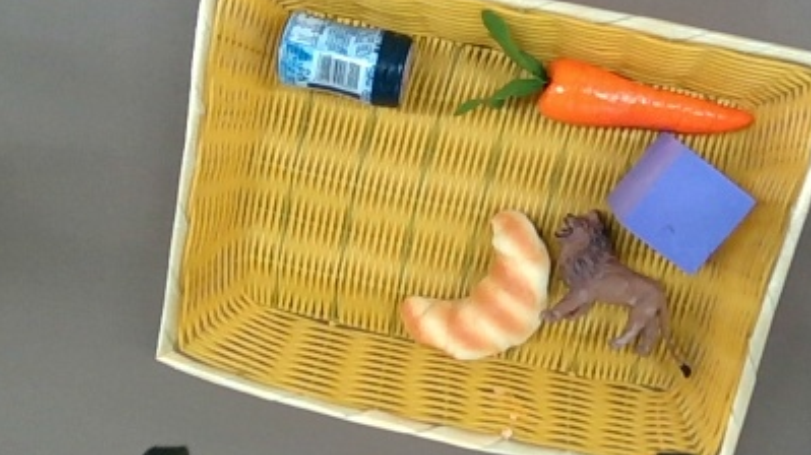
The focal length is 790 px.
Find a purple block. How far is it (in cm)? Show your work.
Location: (673, 200)
Endpoints: (634, 167), (722, 240)
Size in pixels = √((722 − 634)² + (240 − 167)²) = 114 px
Real size ≈ 6.3 cm
Distance from the camera = focal length × real size / size in pixels = 790 × 6.3 / 114 = 43.7 cm
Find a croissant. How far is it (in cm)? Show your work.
Location: (480, 323)
Endpoints: (437, 346), (544, 246)
Size in pixels = √((544 − 437)² + (346 − 246)²) = 146 px
Real size ≈ 8.6 cm
Distance from the camera = focal length × real size / size in pixels = 790 × 8.6 / 146 = 46.5 cm
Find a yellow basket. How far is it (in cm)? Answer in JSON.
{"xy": [326, 206], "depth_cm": 49.4}
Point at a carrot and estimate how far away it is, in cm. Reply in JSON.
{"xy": [580, 94], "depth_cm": 44.0}
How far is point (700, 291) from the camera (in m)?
0.49
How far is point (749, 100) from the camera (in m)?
0.46
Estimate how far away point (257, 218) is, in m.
0.50
